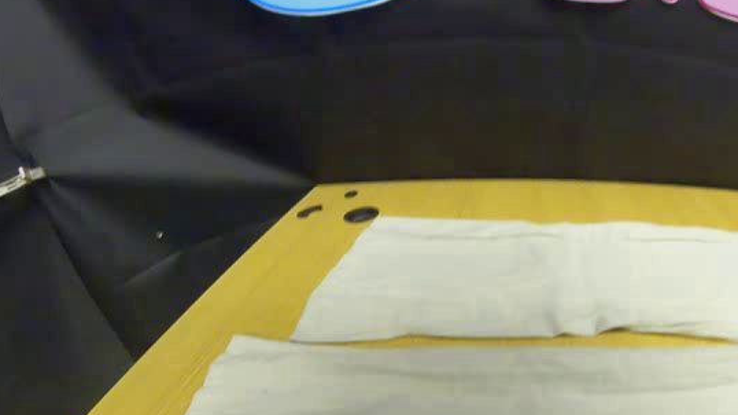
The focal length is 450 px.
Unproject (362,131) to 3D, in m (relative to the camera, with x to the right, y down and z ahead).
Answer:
(-0.009, -0.138, 0.690)

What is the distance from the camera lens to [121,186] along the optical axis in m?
0.736

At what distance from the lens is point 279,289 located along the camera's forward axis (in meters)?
0.503

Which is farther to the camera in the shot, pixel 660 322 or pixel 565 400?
pixel 660 322

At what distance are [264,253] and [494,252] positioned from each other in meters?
0.317

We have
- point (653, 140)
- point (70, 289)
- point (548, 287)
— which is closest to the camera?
point (548, 287)

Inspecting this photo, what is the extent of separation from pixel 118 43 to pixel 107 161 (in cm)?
25.3

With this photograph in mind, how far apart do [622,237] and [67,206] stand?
888 millimetres

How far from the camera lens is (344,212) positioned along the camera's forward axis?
0.696 m

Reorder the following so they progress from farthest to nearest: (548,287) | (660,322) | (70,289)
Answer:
(70,289) > (548,287) > (660,322)

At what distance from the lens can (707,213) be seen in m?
0.507

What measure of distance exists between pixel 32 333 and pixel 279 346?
0.584 meters

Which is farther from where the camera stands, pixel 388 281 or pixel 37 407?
pixel 37 407

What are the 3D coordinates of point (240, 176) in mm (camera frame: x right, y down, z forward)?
(-233, -70, 786)

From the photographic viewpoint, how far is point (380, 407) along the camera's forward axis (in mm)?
304

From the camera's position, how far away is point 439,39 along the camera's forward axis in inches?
21.60

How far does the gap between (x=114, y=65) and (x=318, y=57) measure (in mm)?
387

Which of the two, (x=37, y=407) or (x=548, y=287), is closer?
(x=548, y=287)

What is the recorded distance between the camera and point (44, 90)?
0.629 metres

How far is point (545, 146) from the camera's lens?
0.619m

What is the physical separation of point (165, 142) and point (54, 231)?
0.283 meters

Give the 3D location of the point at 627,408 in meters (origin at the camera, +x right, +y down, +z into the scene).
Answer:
(0.198, 0.156, 0.254)

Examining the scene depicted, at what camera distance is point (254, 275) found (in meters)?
0.549
